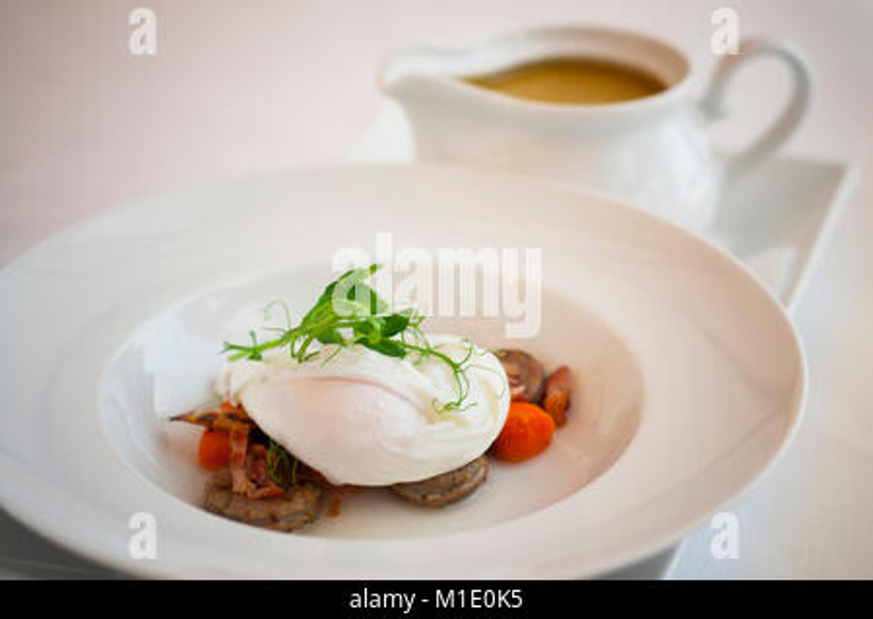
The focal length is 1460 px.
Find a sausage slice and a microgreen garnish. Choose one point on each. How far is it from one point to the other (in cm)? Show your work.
Sausage slice: pixel (445, 486), depth ≈ 40.8 cm
Microgreen garnish: pixel (359, 328), depth ≈ 40.9 cm
Offset across the image ≈ 5.0 cm
Depth offset = 40.9 - 40.8 = 0.1 cm
Distance = √(offset across the image² + depth offset²) = √(5.0² + 0.1²) = 5.0 cm
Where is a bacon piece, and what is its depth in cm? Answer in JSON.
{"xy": [557, 394], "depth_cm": 45.1}
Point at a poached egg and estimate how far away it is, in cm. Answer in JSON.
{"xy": [373, 410], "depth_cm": 40.1}
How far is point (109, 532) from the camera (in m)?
0.346
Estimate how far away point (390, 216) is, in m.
0.507
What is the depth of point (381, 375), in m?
0.405
